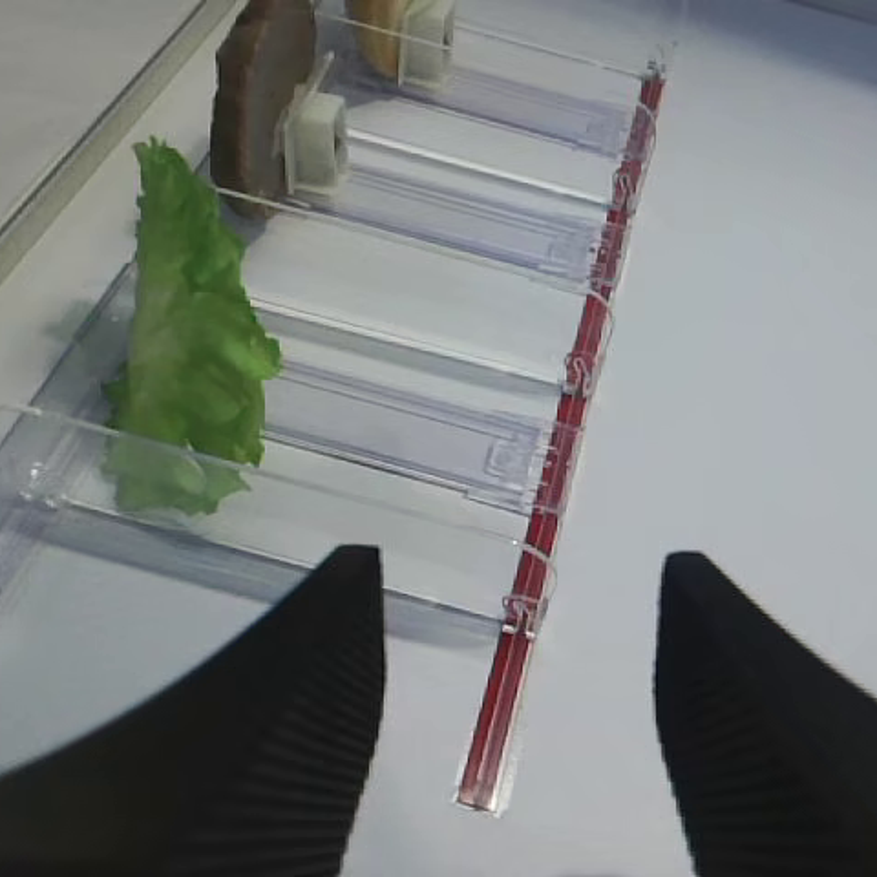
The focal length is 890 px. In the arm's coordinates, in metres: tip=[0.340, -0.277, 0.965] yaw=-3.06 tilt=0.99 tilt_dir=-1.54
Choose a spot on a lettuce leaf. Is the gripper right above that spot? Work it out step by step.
Lettuce leaf: pixel (192, 349)
Going straight down, the gripper lands at: (479, 828)
Gap right in the picture ≈ -0.091 m
Gap up in the picture ≈ 0.116 m
Picture right, in the arm's axes = (cos(yaw), sin(yaw)) = (cos(-3.06), sin(-3.06)) = (-0.997, -0.082)
Picture up, in the arm's axes = (-sin(yaw), cos(yaw)) = (0.082, -0.997)
Move = gap right × picture right + gap up × picture up = -0.091 × (-0.997, -0.082) + 0.116 × (0.082, -0.997) = (0.100, -0.108) m
New position = tip + move = (0.340, -0.277) + (0.100, -0.108) = (0.440, -0.385) m
Distance to move = √(0.100² + (-0.108)²) = 0.147 m
Lined up (within 0.02 m)? 0.147 ≥ 0.02, so no
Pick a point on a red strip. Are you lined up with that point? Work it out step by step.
Red strip: pixel (574, 422)
Going straight down, the gripper lands at: (479, 828)
Gap right in the picture ≈ 0.032 m
Gap up in the picture ≈ 0.147 m
Picture right, in the arm's axes = (cos(yaw), sin(yaw)) = (cos(-3.06), sin(-3.06)) = (-0.997, -0.082)
Picture up, in the arm's axes = (-sin(yaw), cos(yaw)) = (0.082, -0.997)
Move = gap right × picture right + gap up × picture up = 0.032 × (-0.997, -0.082) + 0.147 × (0.082, -0.997) = (-0.020, -0.149) m
New position = tip + move = (0.340, -0.277) + (-0.020, -0.149) = (0.320, -0.426) m
Distance to move = √((-0.020)² + (-0.149)²) = 0.150 m
Lined up (within 0.02 m)? 0.150 ≥ 0.02, so no
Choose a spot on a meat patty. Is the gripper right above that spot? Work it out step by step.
Meat patty: pixel (258, 108)
Going straight down, the gripper lands at: (479, 828)
Gap right in the picture ≈ -0.092 m
Gap up in the picture ≈ 0.231 m
Picture right, in the arm's axes = (cos(yaw), sin(yaw)) = (cos(-3.06), sin(-3.06)) = (-0.997, -0.082)
Picture up, in the arm's axes = (-sin(yaw), cos(yaw)) = (0.082, -0.997)
Move = gap right × picture right + gap up × picture up = -0.092 × (-0.997, -0.082) + 0.231 × (0.082, -0.997) = (0.111, -0.223) m
New position = tip + move = (0.340, -0.277) + (0.111, -0.223) = (0.451, -0.500) m
Distance to move = √(0.111² + (-0.223)²) = 0.249 m
Lined up (within 0.02 m)? 0.249 ≥ 0.02, so no
